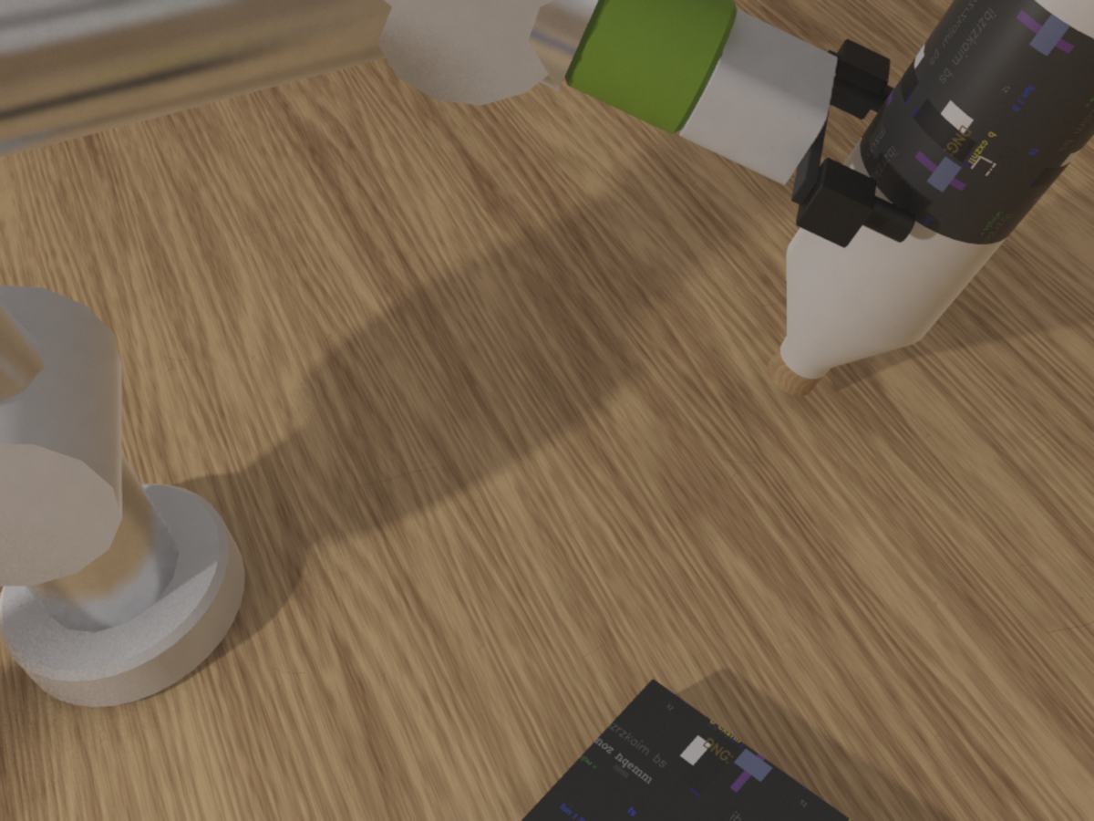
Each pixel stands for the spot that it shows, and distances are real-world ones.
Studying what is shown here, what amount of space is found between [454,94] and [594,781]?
33.0 centimetres

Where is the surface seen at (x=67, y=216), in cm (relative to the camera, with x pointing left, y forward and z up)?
(37.6, 102.6, 15.2)

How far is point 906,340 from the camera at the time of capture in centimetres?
68.5

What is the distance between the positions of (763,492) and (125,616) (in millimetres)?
355

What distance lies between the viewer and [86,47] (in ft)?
1.72

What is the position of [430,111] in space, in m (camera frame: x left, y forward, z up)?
(0.092, 1.041, 0.238)

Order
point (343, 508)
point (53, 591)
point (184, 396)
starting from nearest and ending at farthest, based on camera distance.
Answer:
point (53, 591)
point (343, 508)
point (184, 396)

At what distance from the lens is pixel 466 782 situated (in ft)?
2.12

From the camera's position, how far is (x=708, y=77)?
613mm

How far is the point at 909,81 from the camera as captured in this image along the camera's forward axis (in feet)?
2.01

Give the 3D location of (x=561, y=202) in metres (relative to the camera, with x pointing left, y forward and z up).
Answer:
(-0.010, 0.937, 0.149)

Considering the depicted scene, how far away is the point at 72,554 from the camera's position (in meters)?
0.63

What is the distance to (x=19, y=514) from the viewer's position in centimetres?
60.5

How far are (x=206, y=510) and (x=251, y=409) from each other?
11.6 cm

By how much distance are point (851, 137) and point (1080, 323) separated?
9.12 inches

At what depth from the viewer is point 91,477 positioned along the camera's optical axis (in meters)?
0.60

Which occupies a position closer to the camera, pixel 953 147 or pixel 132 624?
pixel 953 147

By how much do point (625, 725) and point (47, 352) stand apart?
12.90 inches

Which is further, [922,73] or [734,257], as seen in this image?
[734,257]

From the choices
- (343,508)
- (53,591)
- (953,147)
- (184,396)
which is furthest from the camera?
(184,396)

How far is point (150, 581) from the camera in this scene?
2.303ft

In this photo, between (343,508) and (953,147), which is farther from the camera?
(343,508)

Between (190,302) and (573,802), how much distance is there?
49.5 cm
